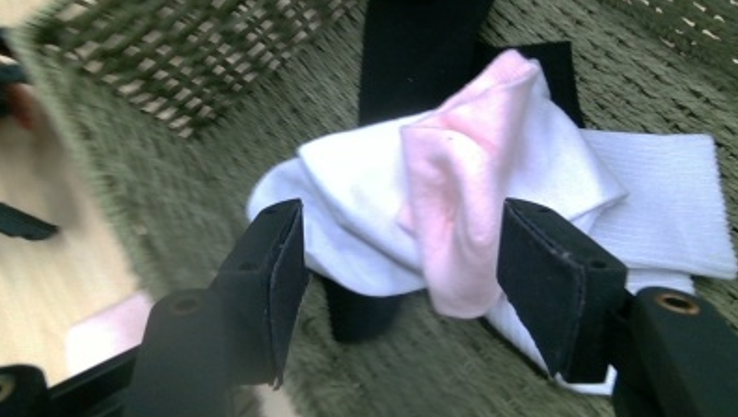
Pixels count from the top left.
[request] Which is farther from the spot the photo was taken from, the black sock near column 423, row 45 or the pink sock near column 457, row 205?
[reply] The black sock
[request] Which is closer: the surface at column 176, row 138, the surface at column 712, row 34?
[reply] The surface at column 712, row 34
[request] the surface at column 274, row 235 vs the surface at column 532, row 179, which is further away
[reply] The surface at column 532, row 179
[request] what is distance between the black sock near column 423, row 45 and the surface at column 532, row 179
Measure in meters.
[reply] About 0.101 meters
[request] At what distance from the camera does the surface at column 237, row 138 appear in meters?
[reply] About 0.257 meters
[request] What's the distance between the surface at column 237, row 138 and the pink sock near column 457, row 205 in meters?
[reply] About 0.160 meters
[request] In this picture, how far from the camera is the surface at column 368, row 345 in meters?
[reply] About 0.208 meters
